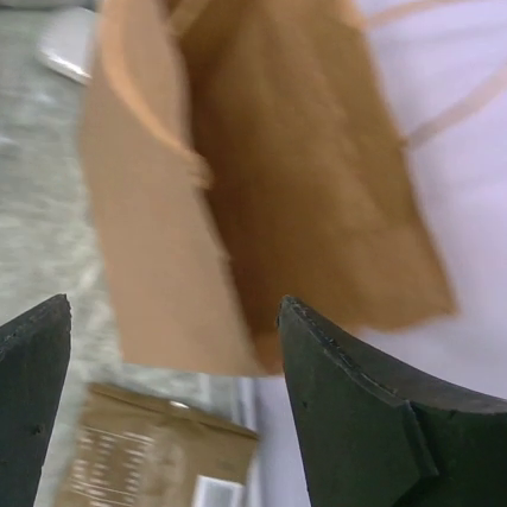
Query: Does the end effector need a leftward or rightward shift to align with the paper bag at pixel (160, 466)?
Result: Left
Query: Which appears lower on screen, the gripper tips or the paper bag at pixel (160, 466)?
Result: The paper bag at pixel (160, 466)
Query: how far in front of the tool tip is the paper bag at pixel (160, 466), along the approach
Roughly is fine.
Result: About 0.05m
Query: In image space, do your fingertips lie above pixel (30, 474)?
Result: Yes
